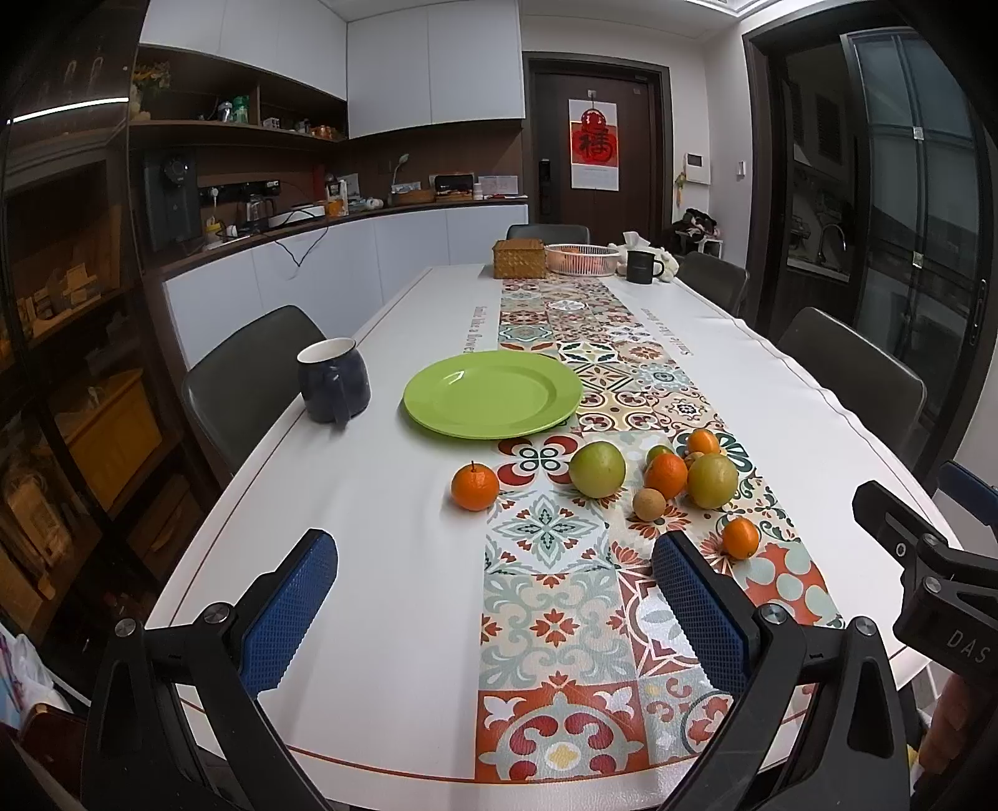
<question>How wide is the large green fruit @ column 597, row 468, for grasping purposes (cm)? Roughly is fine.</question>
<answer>Approx. 5 cm.</answer>
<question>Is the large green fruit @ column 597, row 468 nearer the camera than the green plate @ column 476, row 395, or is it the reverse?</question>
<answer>The large green fruit.</answer>
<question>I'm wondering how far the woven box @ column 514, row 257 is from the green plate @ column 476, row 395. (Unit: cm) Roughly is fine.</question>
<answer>Approx. 74 cm.</answer>
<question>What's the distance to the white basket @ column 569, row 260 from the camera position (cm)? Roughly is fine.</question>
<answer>Approx. 109 cm.</answer>
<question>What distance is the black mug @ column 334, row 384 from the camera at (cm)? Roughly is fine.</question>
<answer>Approx. 40 cm.</answer>
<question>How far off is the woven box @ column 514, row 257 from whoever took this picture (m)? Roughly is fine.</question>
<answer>Approx. 1.06 m.</answer>
